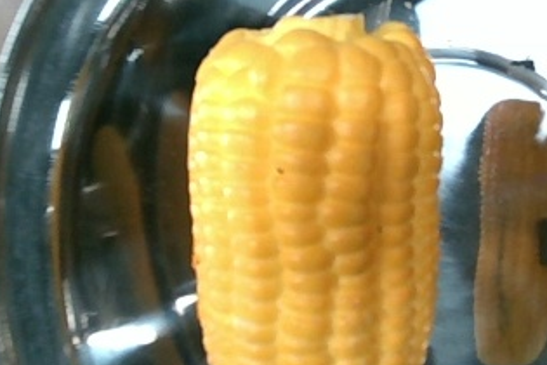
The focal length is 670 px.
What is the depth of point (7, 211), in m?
0.209
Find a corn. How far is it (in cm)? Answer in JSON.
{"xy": [315, 119], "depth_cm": 10.8}
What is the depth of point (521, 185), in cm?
24.9
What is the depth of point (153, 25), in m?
0.199
